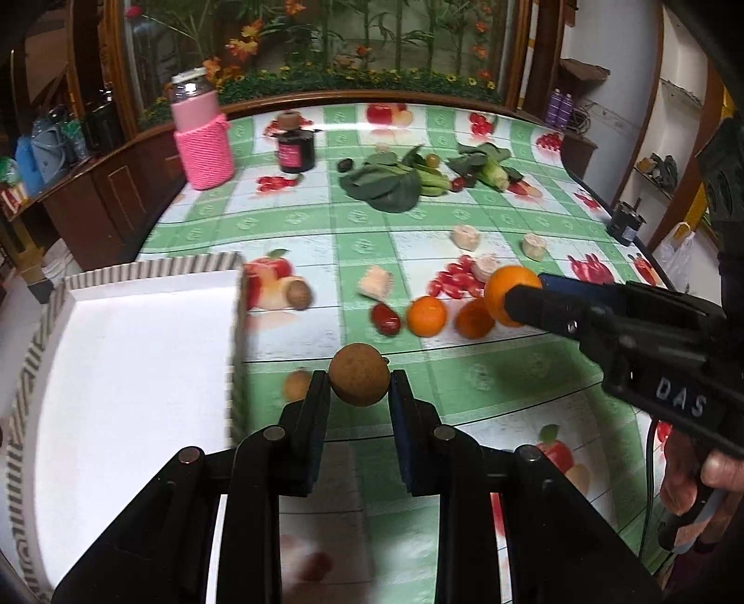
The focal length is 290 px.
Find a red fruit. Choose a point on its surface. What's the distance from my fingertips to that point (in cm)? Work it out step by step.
Where the fingertips would meet: pixel (358, 379), depth ≈ 13.1 cm
Red fruit: pixel (386, 319), depth ≈ 20.6 cm
Forward = object depth - fingertip depth = 20.6 - 13.1 = 7.5 cm
Right of the fingertips ≈ 2.0 cm
Down from the fingertips ≈ -2.4 cm
Total distance = sqrt(forward^2 + right^2 + down^2) = sqrt(7.5^2 + 2.0^2 + (-2.4)^2) = 8.1 cm
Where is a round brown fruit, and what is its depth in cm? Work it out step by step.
Pixel: (359, 374)
Edges: (335, 354), (383, 396)
Size in pixels = sqrt((383 - 335)^2 + (396 - 354)^2) = 64 px
Physical size ≈ 2.6 cm
Depth = focal length * physical size / size in pixels = 290 * 2.6 / 64 = 11.8 cm
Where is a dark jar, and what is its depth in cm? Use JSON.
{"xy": [295, 151], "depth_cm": 35.5}
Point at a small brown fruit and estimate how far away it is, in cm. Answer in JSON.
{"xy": [296, 386], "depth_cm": 16.7}
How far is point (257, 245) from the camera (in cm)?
27.6
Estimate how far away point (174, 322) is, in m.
0.203
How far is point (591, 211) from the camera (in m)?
0.386
